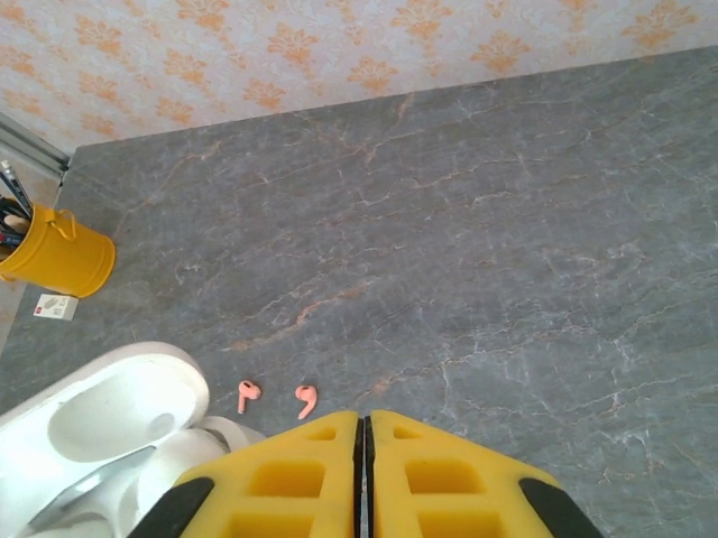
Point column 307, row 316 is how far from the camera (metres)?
Its depth is about 0.463 metres.
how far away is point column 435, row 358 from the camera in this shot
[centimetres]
It's about 40.6 centimetres away.
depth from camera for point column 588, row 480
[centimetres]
It's roughly 33.6 centimetres from the lens.
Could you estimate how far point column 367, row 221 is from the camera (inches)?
18.9 inches or so.
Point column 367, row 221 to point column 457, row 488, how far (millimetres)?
I'd say 418 millimetres.
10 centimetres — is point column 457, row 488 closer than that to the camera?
Yep
